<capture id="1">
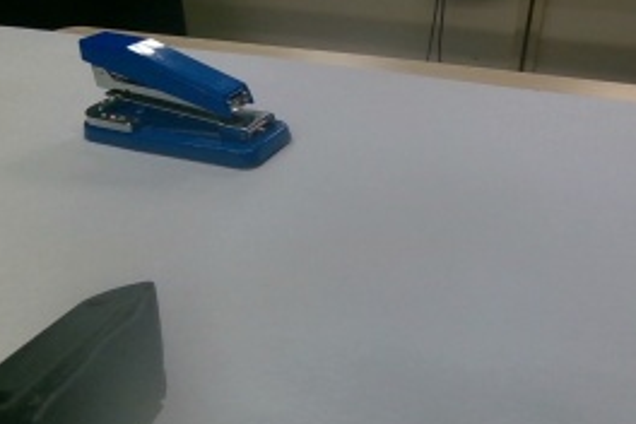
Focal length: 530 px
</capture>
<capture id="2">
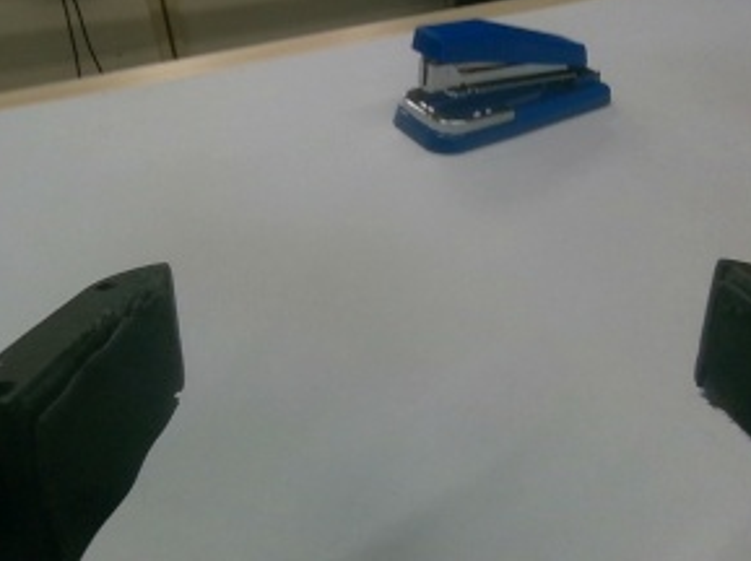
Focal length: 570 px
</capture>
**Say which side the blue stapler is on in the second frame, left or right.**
right

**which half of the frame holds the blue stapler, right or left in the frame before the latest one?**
left

